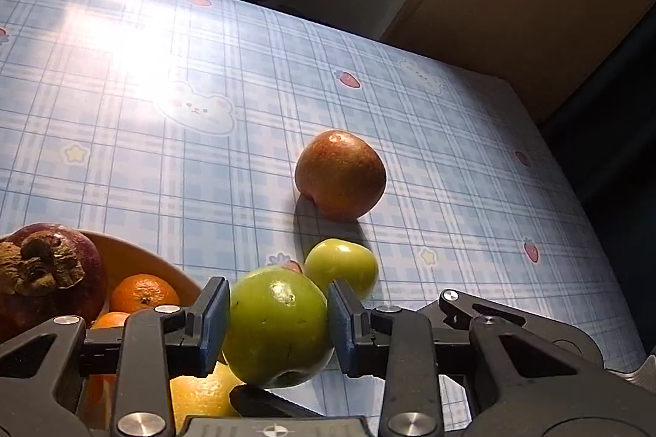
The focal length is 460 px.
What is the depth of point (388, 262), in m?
0.343
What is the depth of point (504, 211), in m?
0.450
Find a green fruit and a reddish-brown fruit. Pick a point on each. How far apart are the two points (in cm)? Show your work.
Green fruit: pixel (277, 339), depth ≈ 14.2 cm
Reddish-brown fruit: pixel (339, 170), depth ≈ 30.8 cm
Difference in the image plane ≈ 7.2 cm
Depth difference = 30.8 - 14.2 = 16.6 cm
Total distance = √(difference in the image plane² + depth difference²) = √(7.2² + 16.6²) = 18.1 cm
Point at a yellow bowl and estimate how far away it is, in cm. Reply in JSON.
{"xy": [123, 259], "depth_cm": 23.5}
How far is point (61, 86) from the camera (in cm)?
31.6
